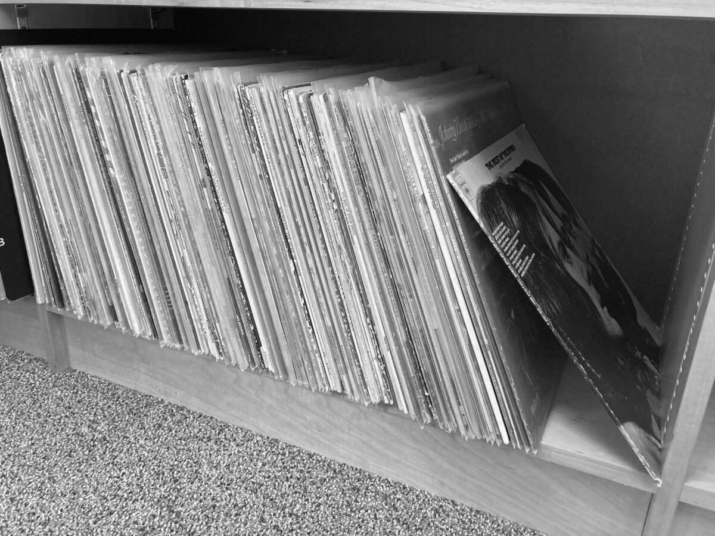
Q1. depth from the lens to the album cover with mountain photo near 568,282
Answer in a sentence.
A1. The camera sees the album cover with mountain photo near 568,282 at a depth of 77.5 centimeters.

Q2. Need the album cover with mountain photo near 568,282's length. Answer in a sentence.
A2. Along its longest axis, the album cover with mountain photo near 568,282 measures 33.0 centimeters.

